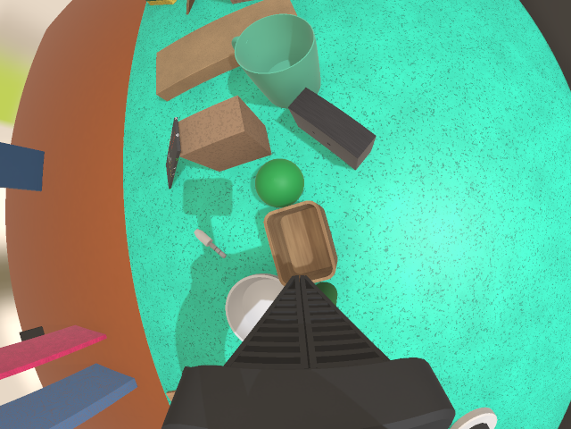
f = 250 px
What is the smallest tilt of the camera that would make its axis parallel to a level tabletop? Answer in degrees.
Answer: 76 deg
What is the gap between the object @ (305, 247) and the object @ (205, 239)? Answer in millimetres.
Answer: 80 millimetres
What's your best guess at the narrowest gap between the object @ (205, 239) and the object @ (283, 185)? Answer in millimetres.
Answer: 93 millimetres
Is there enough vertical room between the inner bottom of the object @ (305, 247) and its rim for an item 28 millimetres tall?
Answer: yep
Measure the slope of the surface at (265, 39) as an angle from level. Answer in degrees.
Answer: 88 deg
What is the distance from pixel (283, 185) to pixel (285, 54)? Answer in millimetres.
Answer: 195 millimetres
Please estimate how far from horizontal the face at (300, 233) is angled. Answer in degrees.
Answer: 0 deg
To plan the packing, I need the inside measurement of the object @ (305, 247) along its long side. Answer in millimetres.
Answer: 75 millimetres
